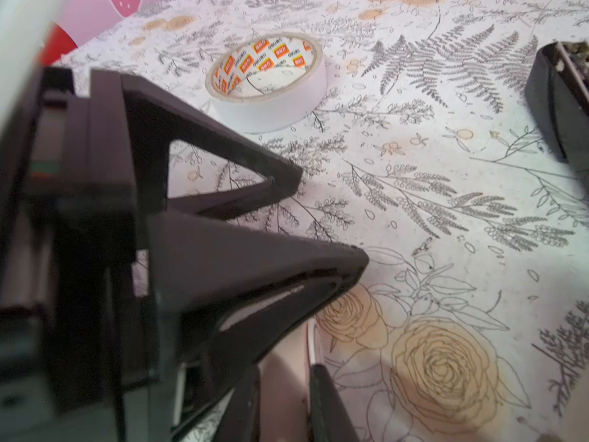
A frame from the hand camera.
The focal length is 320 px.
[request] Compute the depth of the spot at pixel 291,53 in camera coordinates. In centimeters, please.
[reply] About 26.3 centimeters
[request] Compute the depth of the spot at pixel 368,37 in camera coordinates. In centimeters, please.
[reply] About 27.6 centimeters
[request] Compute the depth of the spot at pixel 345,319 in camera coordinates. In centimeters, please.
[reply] About 14.4 centimeters
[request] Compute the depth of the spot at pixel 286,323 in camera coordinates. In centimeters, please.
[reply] About 10.7 centimeters
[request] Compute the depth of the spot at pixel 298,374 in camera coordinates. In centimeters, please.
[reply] About 13.4 centimeters
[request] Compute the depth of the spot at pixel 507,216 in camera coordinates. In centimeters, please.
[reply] About 15.7 centimeters
